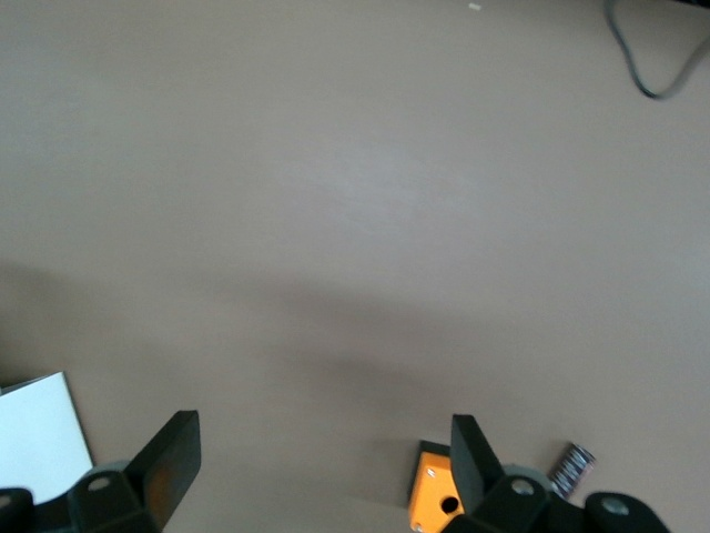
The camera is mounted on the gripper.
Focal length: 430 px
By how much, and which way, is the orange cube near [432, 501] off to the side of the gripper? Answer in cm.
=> right 9.6
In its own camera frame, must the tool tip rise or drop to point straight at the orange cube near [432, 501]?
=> down
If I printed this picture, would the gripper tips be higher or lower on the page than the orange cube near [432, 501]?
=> higher
